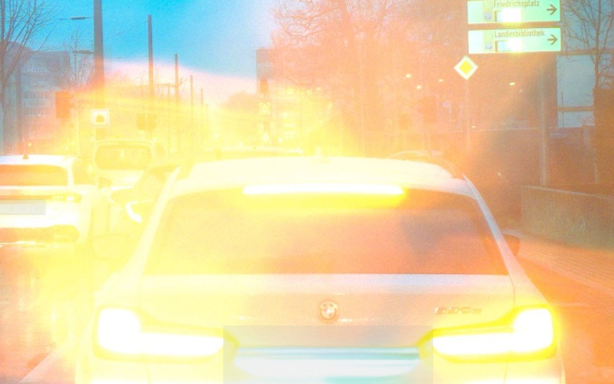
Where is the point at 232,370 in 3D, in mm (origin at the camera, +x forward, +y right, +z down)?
(6359, -249, 596)

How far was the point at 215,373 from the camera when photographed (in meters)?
6.36

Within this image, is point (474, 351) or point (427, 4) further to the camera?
point (427, 4)

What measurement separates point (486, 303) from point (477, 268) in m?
0.12

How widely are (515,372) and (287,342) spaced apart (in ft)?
2.54

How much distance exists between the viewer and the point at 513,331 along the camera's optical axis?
6392mm

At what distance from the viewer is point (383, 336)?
6355 millimetres

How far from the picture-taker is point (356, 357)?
20.8ft

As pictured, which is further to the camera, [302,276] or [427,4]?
[427,4]

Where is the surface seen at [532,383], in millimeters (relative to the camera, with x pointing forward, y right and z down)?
(6387, 759, 642)

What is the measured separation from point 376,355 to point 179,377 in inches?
26.2

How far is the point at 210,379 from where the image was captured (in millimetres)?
6299

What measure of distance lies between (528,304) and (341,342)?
642 mm

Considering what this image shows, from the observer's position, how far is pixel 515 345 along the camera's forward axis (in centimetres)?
638

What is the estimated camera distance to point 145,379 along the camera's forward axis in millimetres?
6374

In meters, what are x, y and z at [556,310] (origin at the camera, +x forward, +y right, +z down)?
(6.53, 0.86, 0.41)

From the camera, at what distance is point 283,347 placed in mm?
6355

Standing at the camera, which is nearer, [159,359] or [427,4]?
[159,359]

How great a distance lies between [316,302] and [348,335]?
16 cm

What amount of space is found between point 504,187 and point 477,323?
461 millimetres

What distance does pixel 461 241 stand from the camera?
6373 mm
